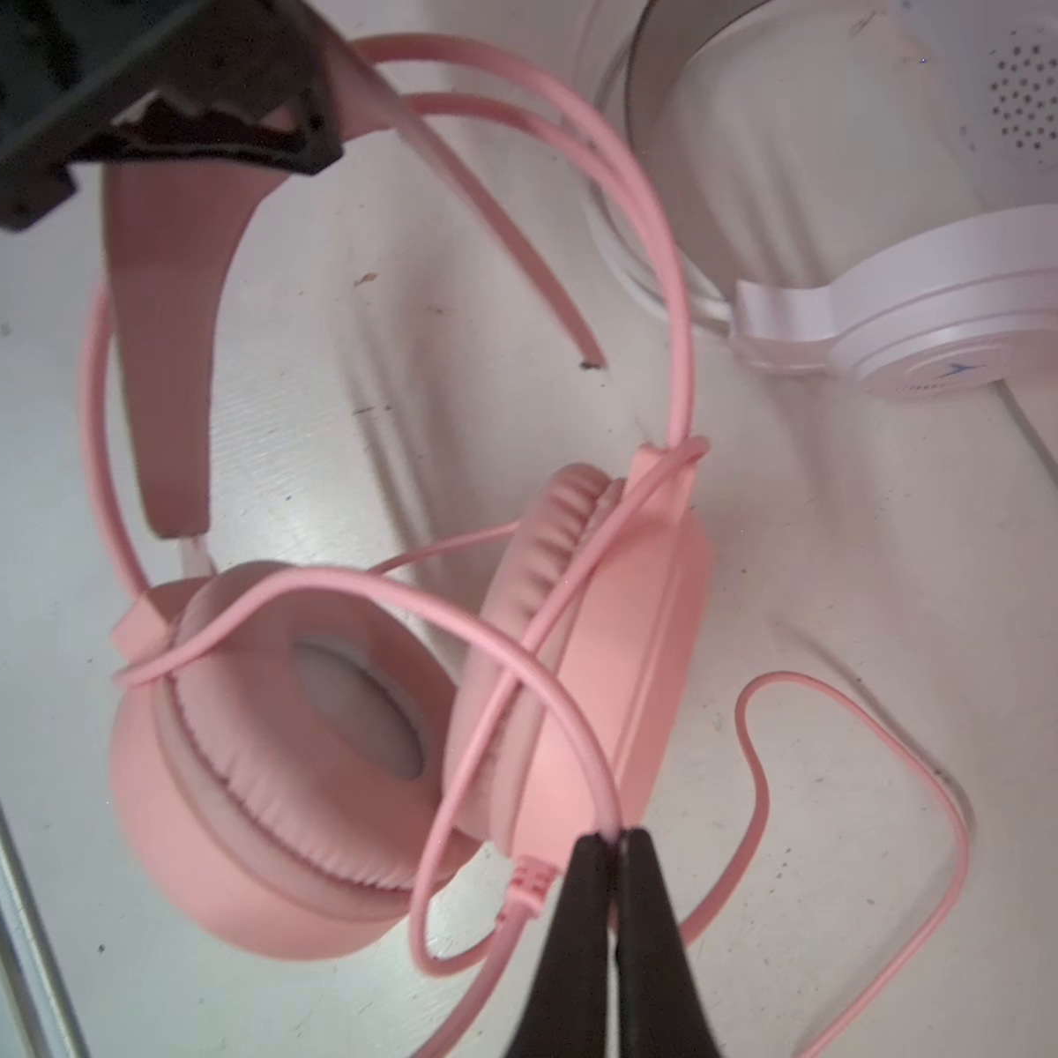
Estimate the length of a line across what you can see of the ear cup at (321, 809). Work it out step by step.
Real size ≈ 7.5 cm
Edge pixels: (217, 647), (394, 921)
Apparent size = sqrt((394 - 217)^2 + (921 - 647)^2) = 326 px
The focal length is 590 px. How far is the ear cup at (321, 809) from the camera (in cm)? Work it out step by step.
Depth = focal length * real size / apparent size = 590 * 7.5 / 326 = 13.6 cm
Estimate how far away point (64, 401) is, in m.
0.272
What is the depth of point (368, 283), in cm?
27.4
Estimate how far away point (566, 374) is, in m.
0.274
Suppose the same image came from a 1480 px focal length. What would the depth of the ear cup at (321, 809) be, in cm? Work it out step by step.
Depth = focal length * real size / apparent size = 1480 * 7.5 / 326 = 34.0 cm
